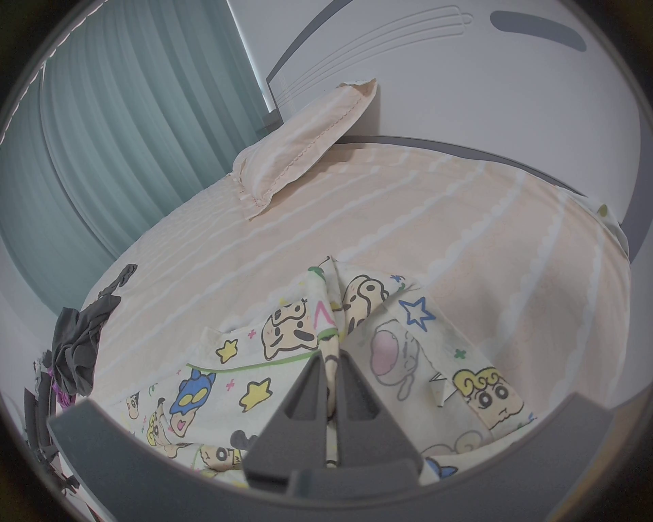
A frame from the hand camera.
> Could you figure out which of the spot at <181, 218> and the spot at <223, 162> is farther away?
The spot at <223, 162>.
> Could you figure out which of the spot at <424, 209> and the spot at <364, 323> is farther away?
The spot at <424, 209>.
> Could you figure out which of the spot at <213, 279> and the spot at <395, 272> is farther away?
The spot at <213, 279>.
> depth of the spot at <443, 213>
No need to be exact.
190 millimetres.
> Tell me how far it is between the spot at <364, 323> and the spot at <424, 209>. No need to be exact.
171 millimetres.
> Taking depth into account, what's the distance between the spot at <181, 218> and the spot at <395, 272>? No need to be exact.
790 millimetres.
